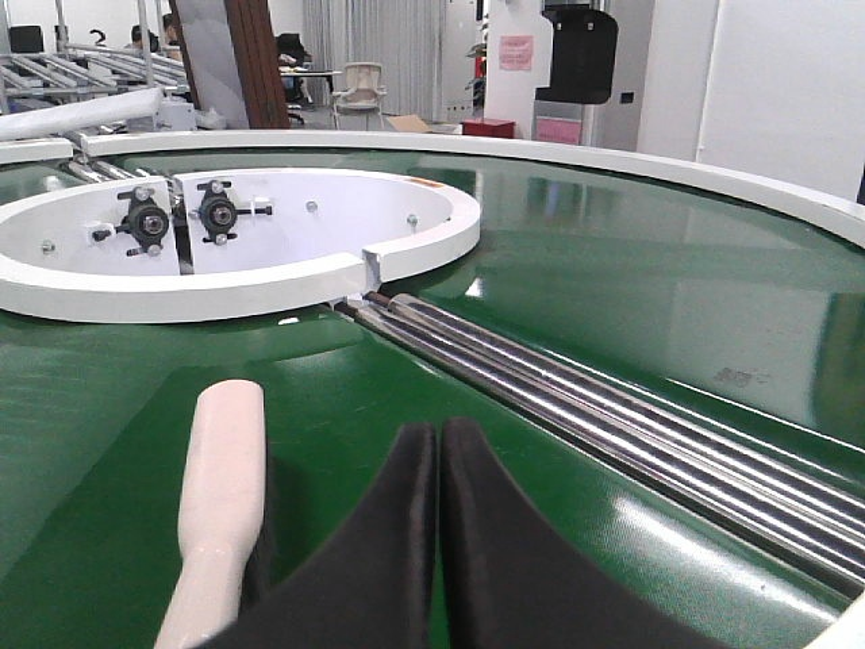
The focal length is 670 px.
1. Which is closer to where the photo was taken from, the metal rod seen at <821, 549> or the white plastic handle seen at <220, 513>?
That's the white plastic handle.
